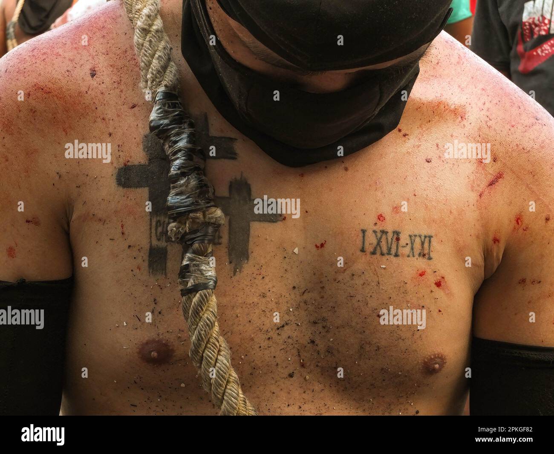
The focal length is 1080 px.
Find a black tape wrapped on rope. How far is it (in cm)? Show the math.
Pixel: (186, 189)
Endpoints: (167, 91), (202, 289)
Span in pixels = sqrt((202 - 167)**2 + (289 - 91)**2) = 201 px
Real span ~ 16.0 cm
Depth = focal length * real span / span in pixels = 1080 * 16.0 / 201 = 86.0 cm
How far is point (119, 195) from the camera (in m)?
0.885
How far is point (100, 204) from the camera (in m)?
0.882
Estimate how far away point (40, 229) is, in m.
0.879
